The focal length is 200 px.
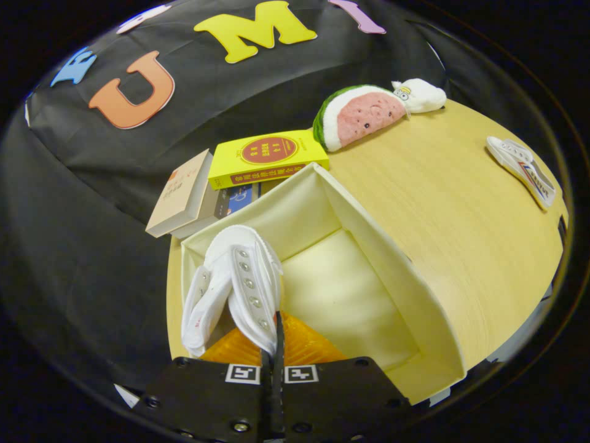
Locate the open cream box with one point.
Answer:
(372,234)

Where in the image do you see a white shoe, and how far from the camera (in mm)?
[239,286], 118 mm

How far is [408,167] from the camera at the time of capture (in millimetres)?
358

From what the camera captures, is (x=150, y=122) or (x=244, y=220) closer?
(x=244, y=220)

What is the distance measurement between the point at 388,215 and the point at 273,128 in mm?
529

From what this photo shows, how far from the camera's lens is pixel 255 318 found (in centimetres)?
10.6

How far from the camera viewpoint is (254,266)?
0.141 m

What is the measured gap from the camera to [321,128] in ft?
1.350

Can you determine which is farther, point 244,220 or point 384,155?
point 384,155

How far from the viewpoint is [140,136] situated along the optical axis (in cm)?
46.9

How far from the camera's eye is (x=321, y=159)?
39.1 cm

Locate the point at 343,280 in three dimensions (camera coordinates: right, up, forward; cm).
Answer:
(7.2, -9.9, 27.4)

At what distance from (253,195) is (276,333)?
35.3 centimetres

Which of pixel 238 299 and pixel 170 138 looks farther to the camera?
pixel 170 138

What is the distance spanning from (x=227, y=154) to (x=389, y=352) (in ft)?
1.773

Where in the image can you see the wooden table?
(464,246)

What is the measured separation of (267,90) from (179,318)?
0.796 m

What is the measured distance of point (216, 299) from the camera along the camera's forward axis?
4.30 inches

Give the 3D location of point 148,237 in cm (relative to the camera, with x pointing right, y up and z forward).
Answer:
(-66.3, -8.3, 71.7)

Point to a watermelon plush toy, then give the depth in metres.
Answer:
(359, 117), 0.380 metres

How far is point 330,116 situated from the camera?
384 millimetres
